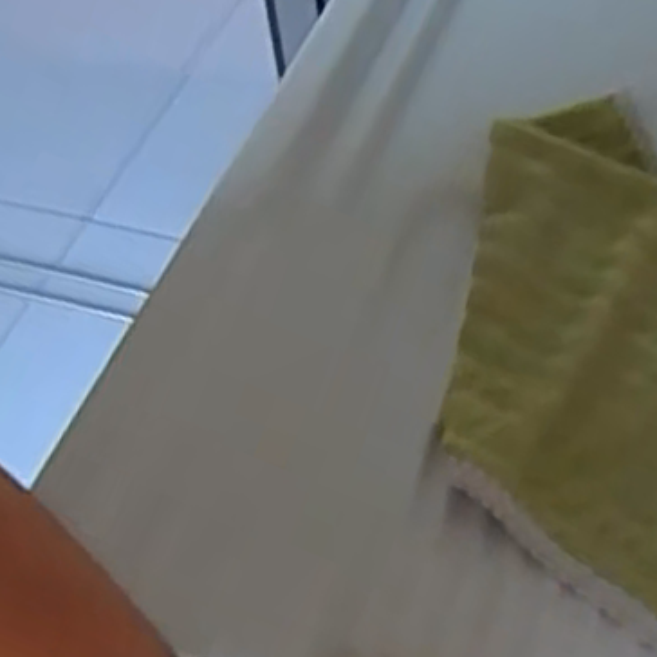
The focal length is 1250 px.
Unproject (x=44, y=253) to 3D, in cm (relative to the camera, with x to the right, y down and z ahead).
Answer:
(-39.8, -10.6, 180.1)

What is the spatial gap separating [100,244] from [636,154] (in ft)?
4.346

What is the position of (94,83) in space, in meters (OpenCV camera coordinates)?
(-0.441, -0.465, 2.405)

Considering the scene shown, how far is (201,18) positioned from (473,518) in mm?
1988

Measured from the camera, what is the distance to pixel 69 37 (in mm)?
2407

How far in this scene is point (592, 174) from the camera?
0.531m

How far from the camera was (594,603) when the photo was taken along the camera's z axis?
0.423 metres

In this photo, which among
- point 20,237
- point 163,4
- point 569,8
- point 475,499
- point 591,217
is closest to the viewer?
point 475,499

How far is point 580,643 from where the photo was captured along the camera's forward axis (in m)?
0.429

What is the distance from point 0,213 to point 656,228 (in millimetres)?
1470

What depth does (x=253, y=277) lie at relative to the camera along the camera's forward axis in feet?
3.753

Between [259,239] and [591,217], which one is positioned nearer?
[591,217]

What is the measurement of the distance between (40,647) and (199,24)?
6.899 ft

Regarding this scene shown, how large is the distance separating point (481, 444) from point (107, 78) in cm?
207.3

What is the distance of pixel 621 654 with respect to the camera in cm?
42.0

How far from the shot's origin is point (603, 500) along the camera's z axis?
451 millimetres

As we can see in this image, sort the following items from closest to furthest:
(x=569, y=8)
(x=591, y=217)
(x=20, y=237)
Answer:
(x=591, y=217), (x=569, y=8), (x=20, y=237)

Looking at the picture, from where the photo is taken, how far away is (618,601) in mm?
419

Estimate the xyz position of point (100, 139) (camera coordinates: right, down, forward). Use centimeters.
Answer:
(-43.0, -35.8, 240.6)

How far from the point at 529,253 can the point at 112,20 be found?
6.554 feet

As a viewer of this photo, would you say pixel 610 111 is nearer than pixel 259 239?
Yes

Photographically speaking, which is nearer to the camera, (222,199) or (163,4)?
(222,199)

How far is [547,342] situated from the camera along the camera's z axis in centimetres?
47.8
